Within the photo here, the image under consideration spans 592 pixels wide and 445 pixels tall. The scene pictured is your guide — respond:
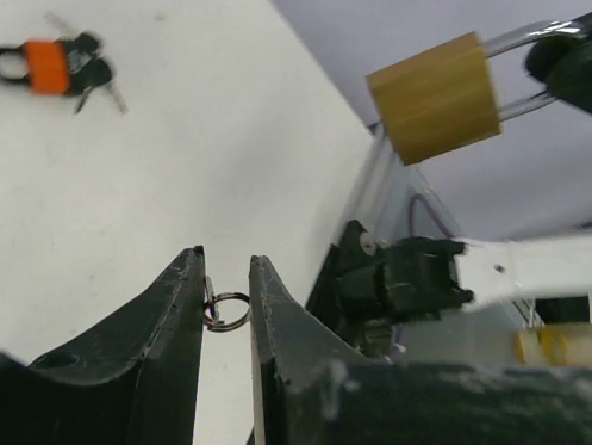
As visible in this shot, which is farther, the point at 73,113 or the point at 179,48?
the point at 179,48

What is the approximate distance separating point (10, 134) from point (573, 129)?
2.196ft

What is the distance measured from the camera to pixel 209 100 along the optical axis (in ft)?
1.761

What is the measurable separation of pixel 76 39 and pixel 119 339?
1.388 feet

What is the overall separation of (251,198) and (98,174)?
176mm

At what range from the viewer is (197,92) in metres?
0.526

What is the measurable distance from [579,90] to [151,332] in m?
0.126

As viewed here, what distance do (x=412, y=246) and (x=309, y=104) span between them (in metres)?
0.246

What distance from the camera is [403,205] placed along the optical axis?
77.1cm

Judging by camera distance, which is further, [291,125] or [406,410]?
[291,125]

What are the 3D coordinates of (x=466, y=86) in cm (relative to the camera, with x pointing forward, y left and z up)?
(14.2, -4.5, 3.7)

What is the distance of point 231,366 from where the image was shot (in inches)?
18.80

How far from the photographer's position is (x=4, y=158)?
365mm

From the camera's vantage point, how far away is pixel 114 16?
0.471m

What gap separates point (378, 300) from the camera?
0.557 metres

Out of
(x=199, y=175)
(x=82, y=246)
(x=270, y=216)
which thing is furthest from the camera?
(x=270, y=216)

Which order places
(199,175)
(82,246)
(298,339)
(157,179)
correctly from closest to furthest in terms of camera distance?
(298,339) → (82,246) → (157,179) → (199,175)

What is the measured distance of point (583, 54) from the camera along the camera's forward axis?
139 millimetres

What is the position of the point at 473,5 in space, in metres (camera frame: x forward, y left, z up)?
(0.634, -0.212, 0.262)

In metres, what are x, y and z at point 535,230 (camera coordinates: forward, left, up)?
(0.836, -0.367, -0.012)

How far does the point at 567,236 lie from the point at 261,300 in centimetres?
46.5

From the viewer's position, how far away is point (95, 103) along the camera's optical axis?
1.426ft

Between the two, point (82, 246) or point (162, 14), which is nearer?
point (82, 246)
